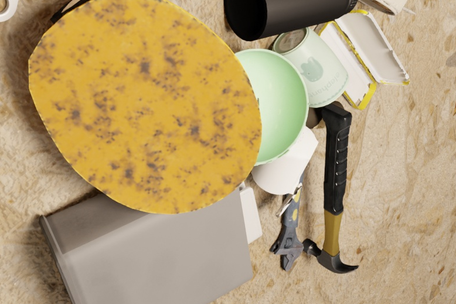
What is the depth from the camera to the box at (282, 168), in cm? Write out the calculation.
Opposite edges: (260, 188), (317, 140)
Actual size across the line of sight ≈ 11.3 cm
Size in pixels = √((317 − 260)² + (188 − 140)²) = 75 px
Focal length ≈ 540 px
Depth = focal length × actual size / size in pixels = 540 × 11.3 / 75 = 81.4 cm
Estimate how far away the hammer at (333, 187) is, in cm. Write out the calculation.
Opposite edges: (329, 104), (336, 273)
Actual size across the line of sight ≈ 27.8 cm
Size in pixels = √((336 − 329)² + (273 − 104)²) = 169 px
Depth = focal length × actual size / size in pixels = 540 × 27.8 / 169 = 88.8 cm
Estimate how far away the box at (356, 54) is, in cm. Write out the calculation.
Opposite edges: (319, 25), (364, 108)
Actual size across the line of sight ≈ 15.6 cm
Size in pixels = √((364 − 319)² + (108 − 25)²) = 94 px
Depth = focal length × actual size / size in pixels = 540 × 15.6 / 94 = 89.6 cm
